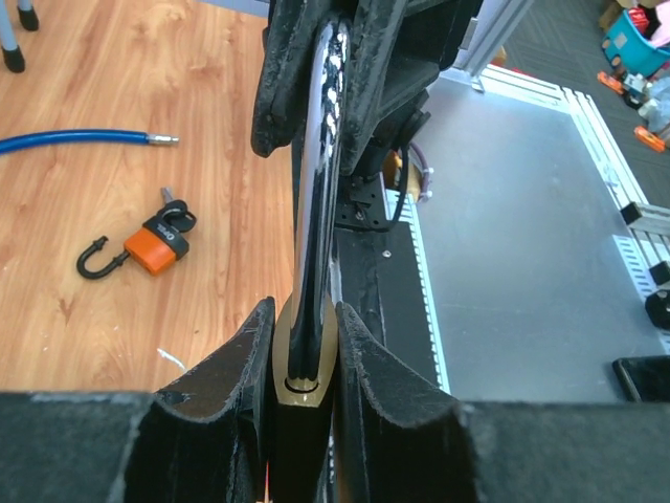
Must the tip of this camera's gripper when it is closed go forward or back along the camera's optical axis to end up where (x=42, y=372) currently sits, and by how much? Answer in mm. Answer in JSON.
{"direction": "forward", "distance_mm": 186}

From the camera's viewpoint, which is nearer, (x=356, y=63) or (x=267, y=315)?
(x=356, y=63)

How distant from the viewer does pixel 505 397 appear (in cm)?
47.6

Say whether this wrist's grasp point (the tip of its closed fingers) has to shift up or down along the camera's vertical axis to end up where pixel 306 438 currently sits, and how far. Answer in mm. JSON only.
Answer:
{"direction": "down", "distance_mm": 24}

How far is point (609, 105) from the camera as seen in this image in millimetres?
2951

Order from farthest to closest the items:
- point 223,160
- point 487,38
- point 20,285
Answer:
point 487,38 > point 223,160 > point 20,285

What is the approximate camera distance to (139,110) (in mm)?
509

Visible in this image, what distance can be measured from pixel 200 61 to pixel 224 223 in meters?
0.26

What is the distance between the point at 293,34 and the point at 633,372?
60.5 cm

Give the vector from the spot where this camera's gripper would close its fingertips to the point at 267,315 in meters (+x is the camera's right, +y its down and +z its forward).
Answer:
(-0.008, -0.001, -0.025)

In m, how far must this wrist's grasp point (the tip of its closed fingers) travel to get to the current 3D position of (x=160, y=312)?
0.29

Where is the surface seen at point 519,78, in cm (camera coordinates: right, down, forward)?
(34.8, -32.7, 87.5)

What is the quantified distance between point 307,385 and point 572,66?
358.5cm

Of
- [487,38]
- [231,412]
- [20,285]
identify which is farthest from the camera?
[487,38]

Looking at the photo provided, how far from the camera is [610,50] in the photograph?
335.2 centimetres

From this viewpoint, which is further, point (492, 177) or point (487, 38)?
point (487, 38)

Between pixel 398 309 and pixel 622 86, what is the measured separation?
3.42m

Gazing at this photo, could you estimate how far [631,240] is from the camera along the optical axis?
713mm

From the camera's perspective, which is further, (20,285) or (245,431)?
(20,285)

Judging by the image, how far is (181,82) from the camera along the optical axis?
55.6 cm

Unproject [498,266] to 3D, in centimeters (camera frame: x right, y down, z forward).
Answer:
(20.4, 1.9, 57.8)

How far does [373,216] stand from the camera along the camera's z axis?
1.762ft

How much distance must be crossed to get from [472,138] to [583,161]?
8.86 inches

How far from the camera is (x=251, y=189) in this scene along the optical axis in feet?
1.66

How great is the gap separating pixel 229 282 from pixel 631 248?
610 millimetres

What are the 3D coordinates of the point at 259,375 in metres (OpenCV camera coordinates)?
(-0.015, 0.025, 0.090)

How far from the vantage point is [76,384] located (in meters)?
0.34
